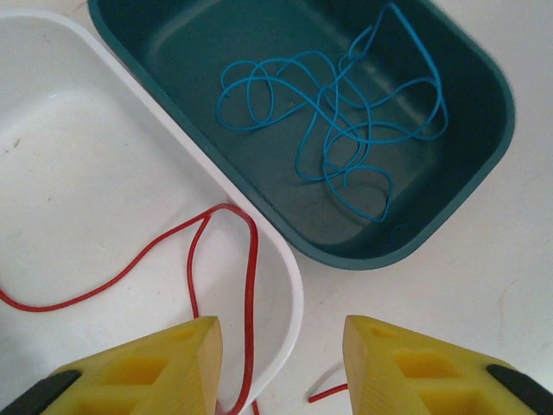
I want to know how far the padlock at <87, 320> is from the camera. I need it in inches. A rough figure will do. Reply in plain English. There isn't a padlock in this view.
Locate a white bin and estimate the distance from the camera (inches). <87, 156>, 9 inches
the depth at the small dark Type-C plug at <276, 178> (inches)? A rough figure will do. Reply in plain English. I can't spot any small dark Type-C plug.
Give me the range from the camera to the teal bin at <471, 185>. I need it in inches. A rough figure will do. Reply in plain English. 7 inches, roughly.
